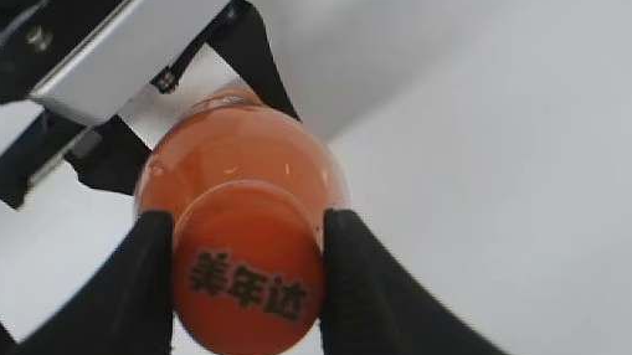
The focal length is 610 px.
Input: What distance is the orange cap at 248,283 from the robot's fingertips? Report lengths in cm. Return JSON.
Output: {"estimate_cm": 1.0}
